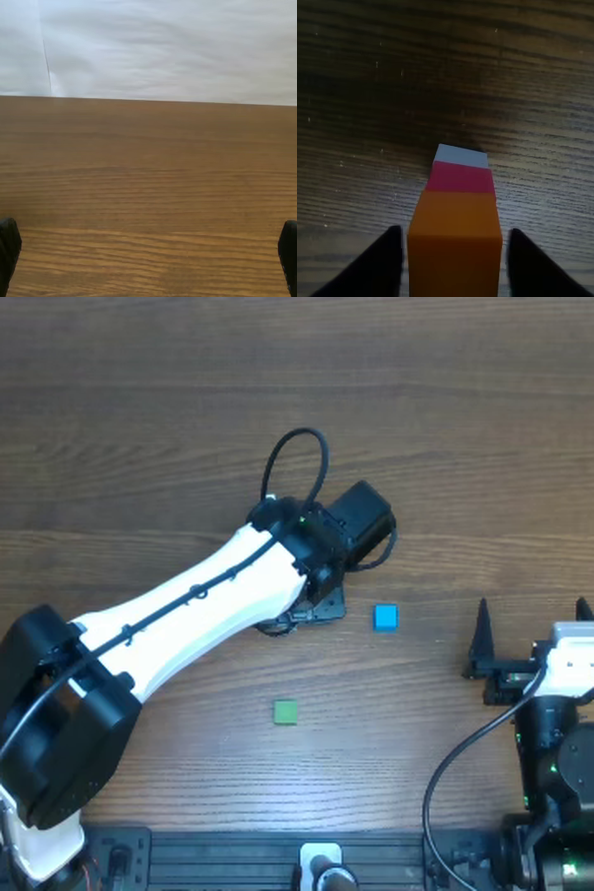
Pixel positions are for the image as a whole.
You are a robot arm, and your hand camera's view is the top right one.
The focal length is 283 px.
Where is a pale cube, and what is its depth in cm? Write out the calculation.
Pixel: (461, 155)
Endpoints: (436, 152), (487, 160)
Apparent size = sqrt((487 - 436)^2 + (160 - 152)^2) = 52 px
Physical size: about 2.5 cm
Distance = focal length * physical size / apparent size = 283 * 2.5 / 52 = 13.6 cm
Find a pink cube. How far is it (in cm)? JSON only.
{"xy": [459, 177], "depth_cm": 11.3}
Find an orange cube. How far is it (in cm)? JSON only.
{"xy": [453, 236], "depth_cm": 7.6}
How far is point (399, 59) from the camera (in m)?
0.139
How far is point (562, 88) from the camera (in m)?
0.138
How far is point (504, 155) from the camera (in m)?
0.150
